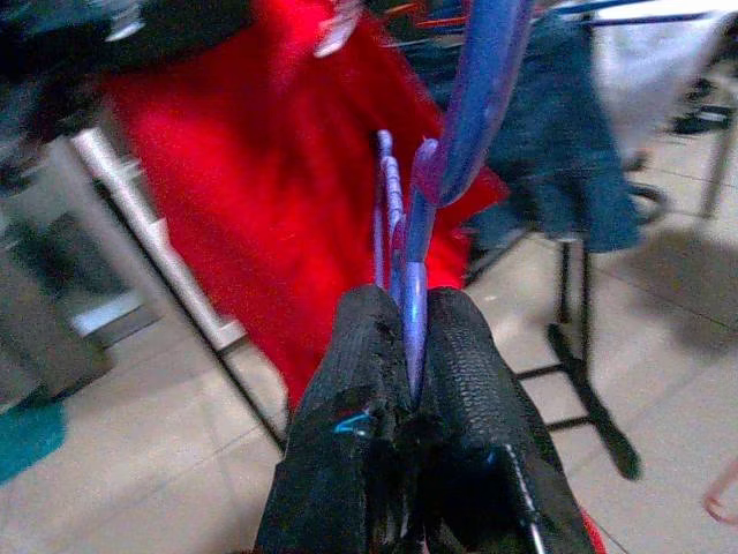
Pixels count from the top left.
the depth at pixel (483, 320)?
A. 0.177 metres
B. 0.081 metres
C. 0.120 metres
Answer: B. 0.081 metres
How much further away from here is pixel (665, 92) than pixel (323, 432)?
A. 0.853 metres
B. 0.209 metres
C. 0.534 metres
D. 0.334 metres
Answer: C. 0.534 metres
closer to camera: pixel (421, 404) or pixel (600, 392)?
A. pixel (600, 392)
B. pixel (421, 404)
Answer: B. pixel (421, 404)
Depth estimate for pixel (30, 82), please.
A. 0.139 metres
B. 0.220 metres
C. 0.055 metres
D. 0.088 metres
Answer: A. 0.139 metres
